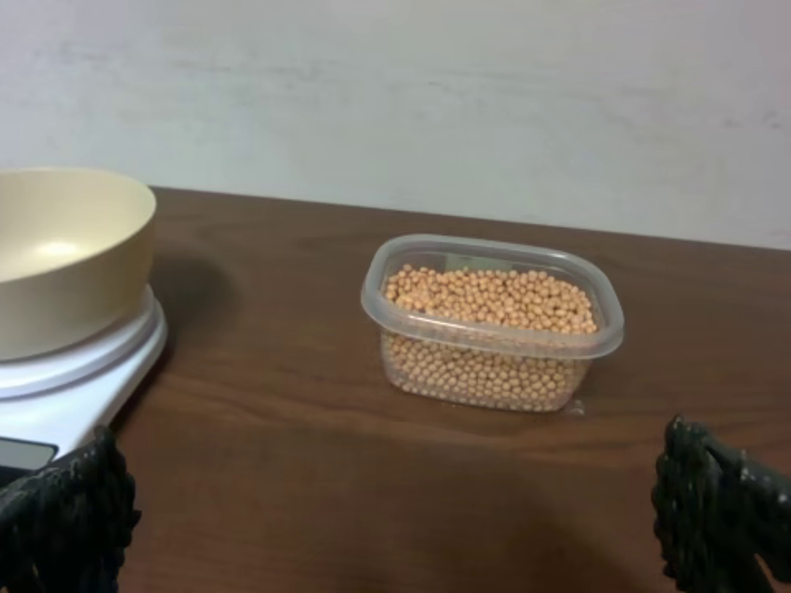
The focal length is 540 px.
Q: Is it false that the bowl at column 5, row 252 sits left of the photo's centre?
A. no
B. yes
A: A
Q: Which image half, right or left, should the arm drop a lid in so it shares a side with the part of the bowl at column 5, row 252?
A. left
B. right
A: A
